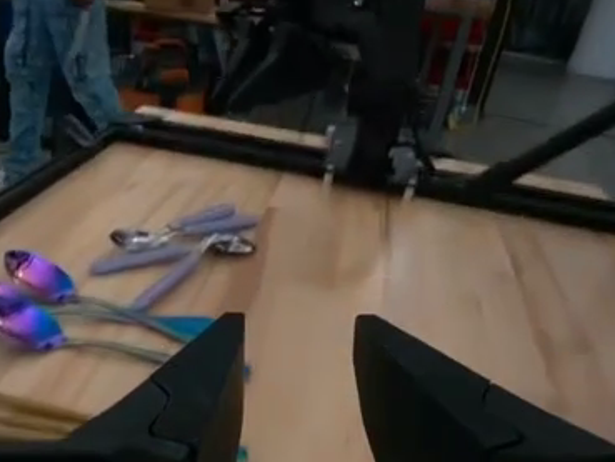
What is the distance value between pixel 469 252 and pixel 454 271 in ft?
0.170

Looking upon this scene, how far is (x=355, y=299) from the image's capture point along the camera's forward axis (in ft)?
1.642

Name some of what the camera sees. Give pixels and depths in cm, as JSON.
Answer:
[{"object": "spoons", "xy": [22, 307], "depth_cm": 37.5}]

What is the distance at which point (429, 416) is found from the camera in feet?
0.238

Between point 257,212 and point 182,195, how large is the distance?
0.093m

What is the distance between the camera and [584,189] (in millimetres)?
839

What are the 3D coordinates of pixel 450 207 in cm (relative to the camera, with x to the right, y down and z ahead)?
(18.5, -3.0, 72.6)

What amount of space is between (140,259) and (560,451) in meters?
0.472

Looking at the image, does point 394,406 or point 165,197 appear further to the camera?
point 165,197

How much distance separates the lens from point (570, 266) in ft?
2.067

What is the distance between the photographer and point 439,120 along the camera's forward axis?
325.1 centimetres

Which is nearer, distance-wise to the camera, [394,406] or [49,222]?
[394,406]

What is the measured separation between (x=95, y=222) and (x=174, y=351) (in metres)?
0.218

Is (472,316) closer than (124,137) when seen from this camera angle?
Yes

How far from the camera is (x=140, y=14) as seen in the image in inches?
104.96

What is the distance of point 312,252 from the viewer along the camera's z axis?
564mm

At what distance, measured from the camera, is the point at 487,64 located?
11.686 ft

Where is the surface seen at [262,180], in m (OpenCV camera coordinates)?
(-0.061, -0.066, 0.712)
